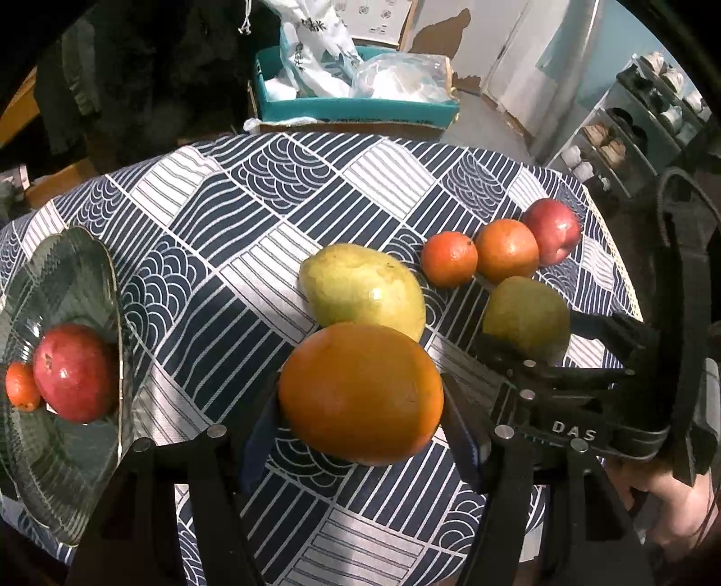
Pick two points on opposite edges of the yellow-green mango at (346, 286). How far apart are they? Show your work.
Physical span ≈ 7.3 cm
Edges: (298, 279), (424, 298)
Span in pixels = sqrt((424 - 298)^2 + (298 - 279)^2) = 127 px
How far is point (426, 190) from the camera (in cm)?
25.5
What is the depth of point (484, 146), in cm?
100.5
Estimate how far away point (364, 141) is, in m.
0.239
